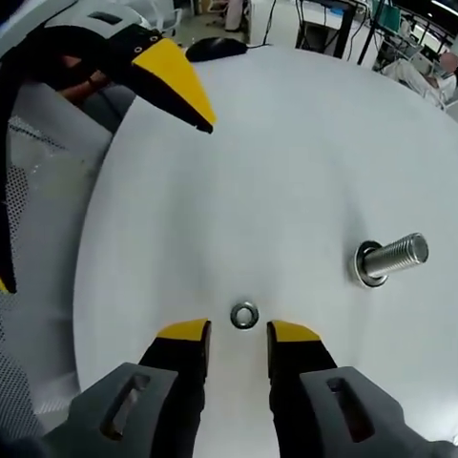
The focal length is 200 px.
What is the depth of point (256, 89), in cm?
20.6
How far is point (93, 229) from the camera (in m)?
0.152
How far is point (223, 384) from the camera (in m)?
0.113
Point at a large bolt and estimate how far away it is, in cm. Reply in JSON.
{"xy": [374, 261], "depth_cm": 10.9}
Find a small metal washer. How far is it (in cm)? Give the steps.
Position in the image: (243, 305)
Endpoints: (230, 315), (259, 315)
Span in the image = 259 - 230 = 29 px
Real span: about 1.9 cm
Distance from the camera = focal length * real span / span in the image = 200 * 1.9 / 29 = 13.1 cm
